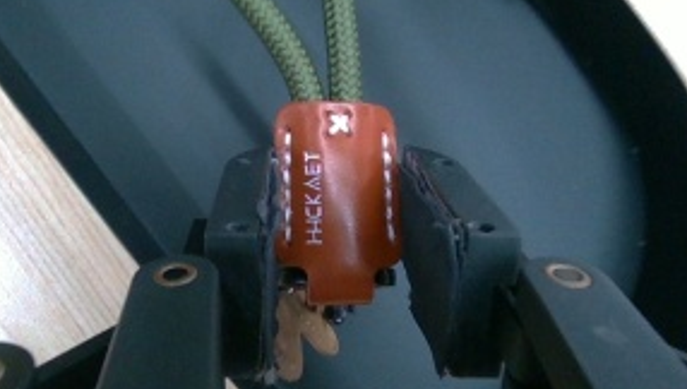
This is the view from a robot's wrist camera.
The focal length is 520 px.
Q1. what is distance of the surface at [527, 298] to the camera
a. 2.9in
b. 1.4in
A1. a

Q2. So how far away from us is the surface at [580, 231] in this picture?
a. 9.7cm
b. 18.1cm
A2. b

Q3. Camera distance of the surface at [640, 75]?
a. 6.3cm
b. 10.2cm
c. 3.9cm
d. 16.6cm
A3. d

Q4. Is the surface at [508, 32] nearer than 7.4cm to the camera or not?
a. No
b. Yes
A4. a

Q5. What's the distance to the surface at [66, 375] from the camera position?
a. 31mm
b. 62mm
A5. b

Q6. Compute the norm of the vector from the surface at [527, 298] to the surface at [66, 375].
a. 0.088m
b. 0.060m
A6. b

